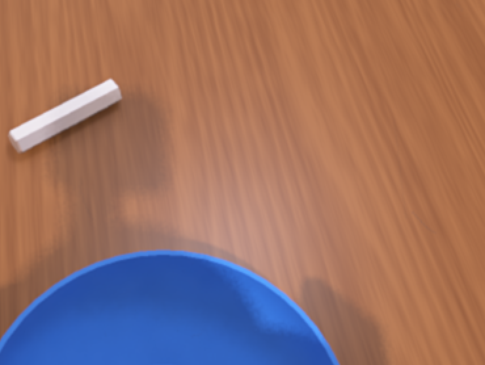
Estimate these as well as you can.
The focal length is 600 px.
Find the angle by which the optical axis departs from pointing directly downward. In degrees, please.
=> 34°
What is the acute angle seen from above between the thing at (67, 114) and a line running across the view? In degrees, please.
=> 42°
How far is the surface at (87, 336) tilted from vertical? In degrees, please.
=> 54°
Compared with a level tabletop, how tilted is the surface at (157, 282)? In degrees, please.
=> 57°
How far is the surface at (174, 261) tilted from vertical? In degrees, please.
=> 7°
